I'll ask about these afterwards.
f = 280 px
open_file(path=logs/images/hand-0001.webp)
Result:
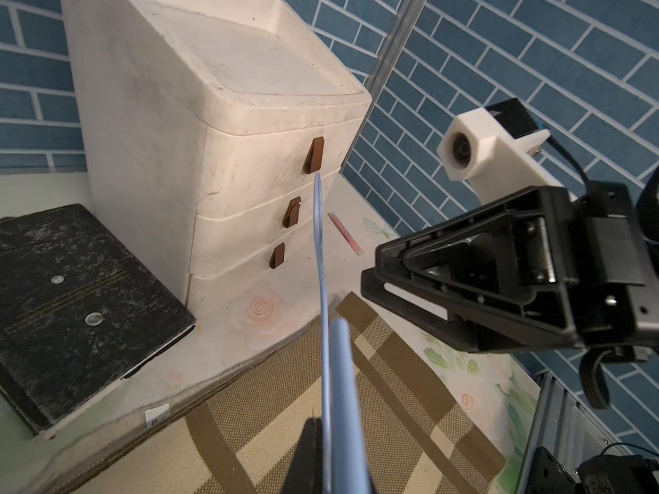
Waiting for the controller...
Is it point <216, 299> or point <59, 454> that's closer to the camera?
point <59, 454>
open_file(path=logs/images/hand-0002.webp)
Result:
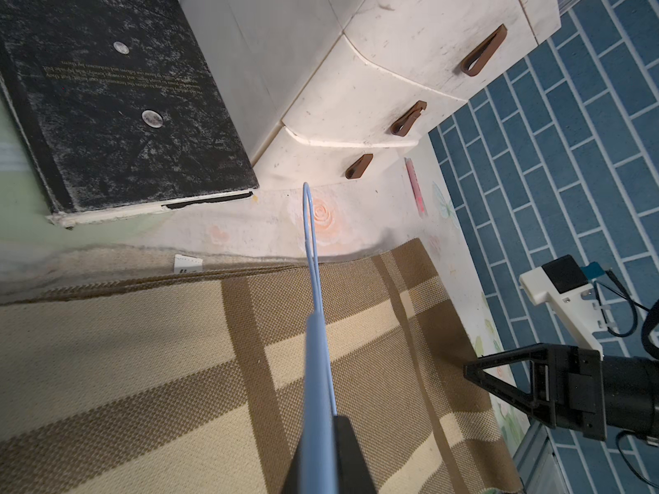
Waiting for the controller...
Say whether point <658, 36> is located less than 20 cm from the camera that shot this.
no
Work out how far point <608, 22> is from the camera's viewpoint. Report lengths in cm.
51.9 cm
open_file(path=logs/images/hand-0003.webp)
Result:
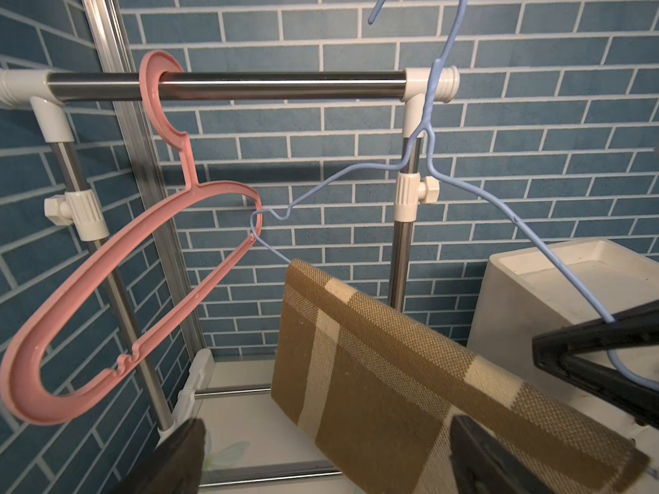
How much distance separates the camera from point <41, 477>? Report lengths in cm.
29.2 cm
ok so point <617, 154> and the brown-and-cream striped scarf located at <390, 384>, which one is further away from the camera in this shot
point <617, 154>
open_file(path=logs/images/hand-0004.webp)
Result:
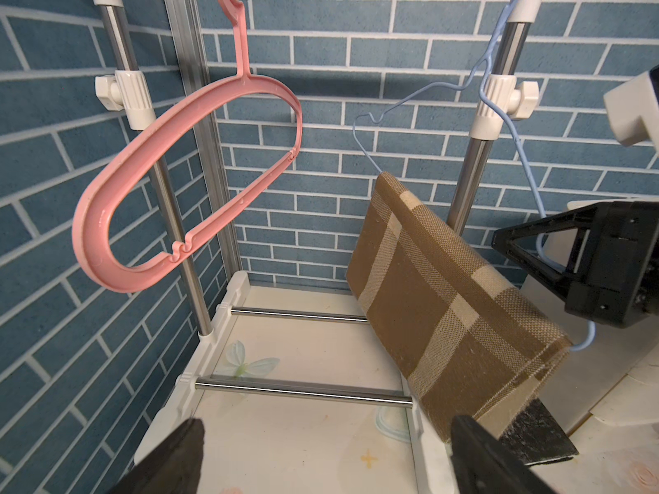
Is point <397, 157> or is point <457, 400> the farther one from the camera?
point <397, 157>
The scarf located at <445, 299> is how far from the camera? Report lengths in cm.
31.3 cm
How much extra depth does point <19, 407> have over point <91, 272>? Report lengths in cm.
10.2 cm
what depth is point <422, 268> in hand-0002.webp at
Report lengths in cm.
38.0 cm
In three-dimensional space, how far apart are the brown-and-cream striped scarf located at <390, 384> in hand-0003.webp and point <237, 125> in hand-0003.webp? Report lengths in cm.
47.0 cm
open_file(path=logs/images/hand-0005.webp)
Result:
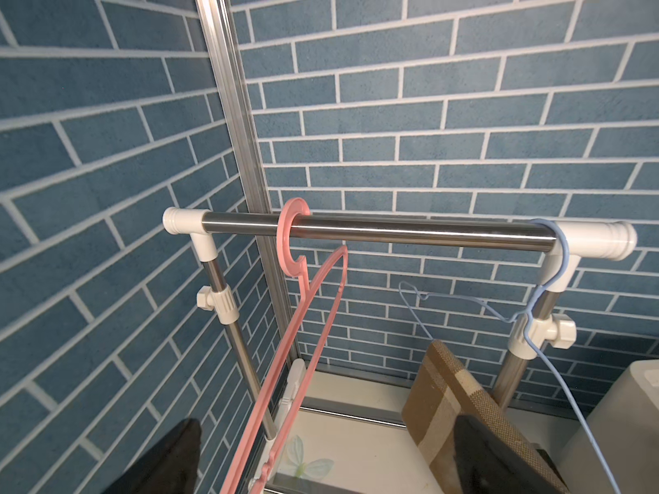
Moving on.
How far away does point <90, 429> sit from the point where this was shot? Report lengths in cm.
27.2 cm
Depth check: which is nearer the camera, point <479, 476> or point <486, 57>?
point <479, 476>
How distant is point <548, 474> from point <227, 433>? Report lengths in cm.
49.0 cm
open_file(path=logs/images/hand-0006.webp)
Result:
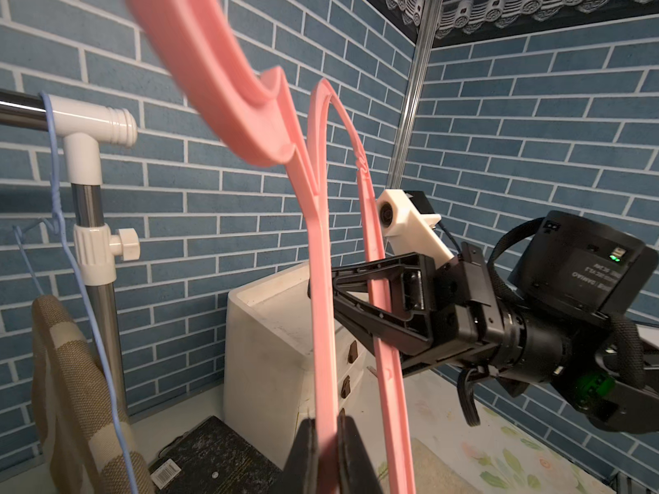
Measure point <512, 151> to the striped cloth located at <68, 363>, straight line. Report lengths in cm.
88.9 cm
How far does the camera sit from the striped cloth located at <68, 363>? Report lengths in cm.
26.5 cm
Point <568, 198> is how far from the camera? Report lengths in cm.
62.9 cm
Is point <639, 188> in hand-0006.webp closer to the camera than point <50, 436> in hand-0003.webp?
no
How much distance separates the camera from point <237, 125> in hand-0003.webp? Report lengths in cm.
50.6 cm
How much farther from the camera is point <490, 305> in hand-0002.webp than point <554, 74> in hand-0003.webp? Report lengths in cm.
16.9 cm
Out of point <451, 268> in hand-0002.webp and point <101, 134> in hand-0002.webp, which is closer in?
point <101, 134> in hand-0002.webp
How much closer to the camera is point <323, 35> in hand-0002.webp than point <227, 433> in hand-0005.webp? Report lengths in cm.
31.0 cm
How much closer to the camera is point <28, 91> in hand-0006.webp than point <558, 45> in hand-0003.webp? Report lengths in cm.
12.4 cm
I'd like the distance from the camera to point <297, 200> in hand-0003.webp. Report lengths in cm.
51.9 cm
